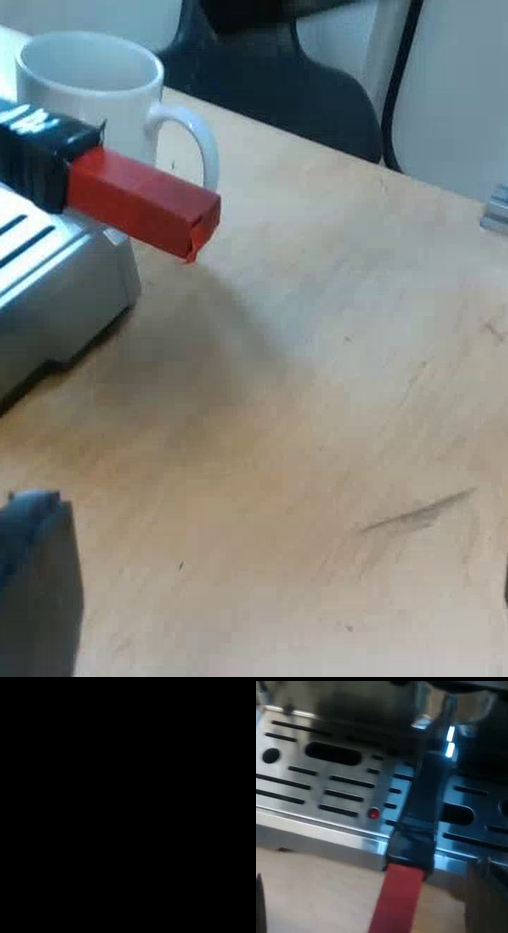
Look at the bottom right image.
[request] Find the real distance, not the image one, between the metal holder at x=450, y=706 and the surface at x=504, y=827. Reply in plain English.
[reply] Straight line: 12.8 cm.
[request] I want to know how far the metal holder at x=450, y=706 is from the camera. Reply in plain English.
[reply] It's roughly 25.5 cm from the lens.
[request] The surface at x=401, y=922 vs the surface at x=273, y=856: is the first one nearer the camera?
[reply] yes
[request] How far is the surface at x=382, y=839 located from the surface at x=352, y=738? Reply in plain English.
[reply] Roughly 11.2 cm.
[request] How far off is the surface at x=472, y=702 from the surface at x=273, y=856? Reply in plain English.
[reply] approx 23.6 cm
